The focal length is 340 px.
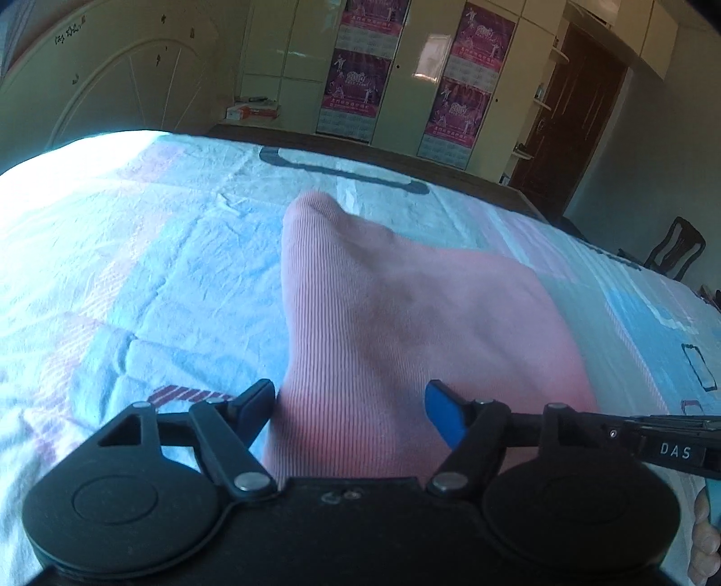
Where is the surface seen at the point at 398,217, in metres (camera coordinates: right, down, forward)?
(0.055, -0.107, 0.394)

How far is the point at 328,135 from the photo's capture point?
6.986 ft

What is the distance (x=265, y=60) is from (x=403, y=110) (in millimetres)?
1016

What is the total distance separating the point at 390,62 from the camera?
1788mm

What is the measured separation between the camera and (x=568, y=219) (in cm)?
309.7

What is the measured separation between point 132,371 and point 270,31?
2345mm

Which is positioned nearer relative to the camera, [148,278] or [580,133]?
[148,278]

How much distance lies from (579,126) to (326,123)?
8.132 ft

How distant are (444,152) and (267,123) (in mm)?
1272

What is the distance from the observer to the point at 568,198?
2.943 meters

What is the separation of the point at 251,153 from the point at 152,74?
2.813ft

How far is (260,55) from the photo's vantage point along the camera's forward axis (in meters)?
1.708

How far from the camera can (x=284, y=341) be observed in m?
0.225

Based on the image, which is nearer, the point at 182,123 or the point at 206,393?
the point at 206,393

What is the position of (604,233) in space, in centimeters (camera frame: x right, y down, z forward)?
(247.7, -71.4, 256.0)

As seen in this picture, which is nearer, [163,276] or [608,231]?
[163,276]

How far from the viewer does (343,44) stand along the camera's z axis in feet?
5.553

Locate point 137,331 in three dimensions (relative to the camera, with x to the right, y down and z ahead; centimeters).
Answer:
(-14.7, 1.7, 19.5)

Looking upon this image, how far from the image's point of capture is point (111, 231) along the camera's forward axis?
0.826 feet

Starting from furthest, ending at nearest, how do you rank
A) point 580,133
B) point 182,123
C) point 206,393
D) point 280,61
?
point 580,133 > point 280,61 > point 182,123 > point 206,393

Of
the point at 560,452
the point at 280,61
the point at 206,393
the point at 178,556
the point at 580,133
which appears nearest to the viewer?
the point at 178,556

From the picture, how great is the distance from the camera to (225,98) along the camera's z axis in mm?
1643

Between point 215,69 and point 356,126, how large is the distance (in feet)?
3.515
